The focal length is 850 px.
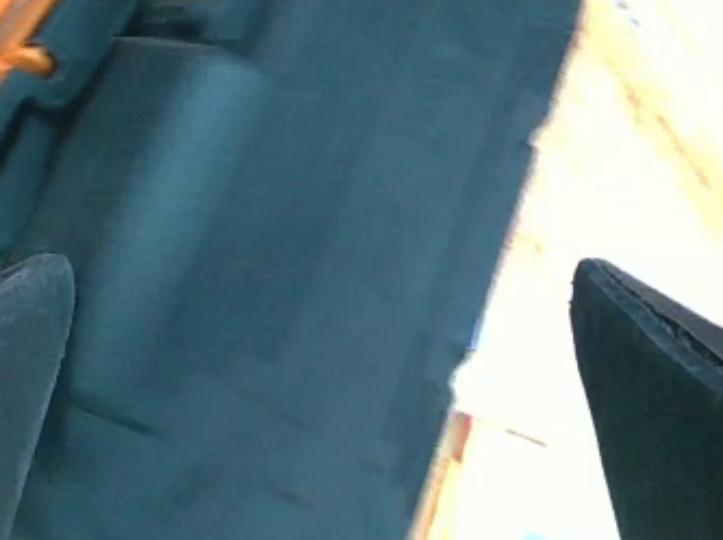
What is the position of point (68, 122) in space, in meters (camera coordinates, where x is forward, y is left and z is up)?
(0.229, 0.081, 0.041)

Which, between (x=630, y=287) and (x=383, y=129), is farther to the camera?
(x=383, y=129)

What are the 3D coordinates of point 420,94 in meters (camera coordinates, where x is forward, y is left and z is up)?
(0.250, -0.018, 0.053)

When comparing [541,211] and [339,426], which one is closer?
[339,426]

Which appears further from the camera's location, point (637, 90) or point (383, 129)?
point (637, 90)

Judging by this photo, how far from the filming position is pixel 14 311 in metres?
0.13

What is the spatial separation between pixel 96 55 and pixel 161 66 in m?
0.04

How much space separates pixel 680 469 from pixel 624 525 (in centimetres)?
2.6

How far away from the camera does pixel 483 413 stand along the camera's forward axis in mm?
352

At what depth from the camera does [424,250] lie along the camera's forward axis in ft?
0.84

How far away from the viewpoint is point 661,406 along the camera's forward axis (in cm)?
11.2

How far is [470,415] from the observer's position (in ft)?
1.13

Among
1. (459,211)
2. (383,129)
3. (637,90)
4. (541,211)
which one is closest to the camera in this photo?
(383,129)

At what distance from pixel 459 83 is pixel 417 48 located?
0.02 meters

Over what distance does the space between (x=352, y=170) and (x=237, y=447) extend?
3.14 inches

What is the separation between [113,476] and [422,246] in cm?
10.8

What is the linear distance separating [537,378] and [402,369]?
13.7 centimetres

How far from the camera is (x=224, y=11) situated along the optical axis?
8.38 inches

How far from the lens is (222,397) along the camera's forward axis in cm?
21.3

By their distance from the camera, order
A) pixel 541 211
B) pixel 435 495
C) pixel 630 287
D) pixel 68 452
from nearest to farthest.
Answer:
pixel 630 287
pixel 68 452
pixel 435 495
pixel 541 211

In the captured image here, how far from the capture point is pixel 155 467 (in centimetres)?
20.4

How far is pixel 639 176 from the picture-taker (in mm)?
415

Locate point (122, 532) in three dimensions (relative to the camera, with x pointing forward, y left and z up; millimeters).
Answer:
(200, 55, -60)
